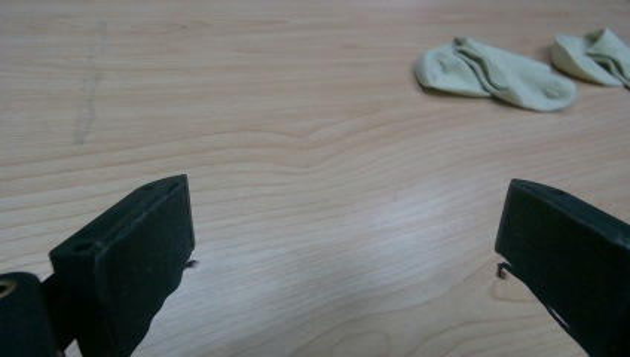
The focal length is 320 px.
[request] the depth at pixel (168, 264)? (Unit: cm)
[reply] 7.6cm
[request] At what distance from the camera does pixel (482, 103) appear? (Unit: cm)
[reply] 24.9cm
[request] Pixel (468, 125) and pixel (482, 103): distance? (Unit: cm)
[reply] 3.7cm
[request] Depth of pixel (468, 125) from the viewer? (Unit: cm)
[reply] 22.6cm
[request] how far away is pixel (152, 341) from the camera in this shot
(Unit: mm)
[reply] 114mm
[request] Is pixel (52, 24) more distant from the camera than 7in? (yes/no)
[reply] yes
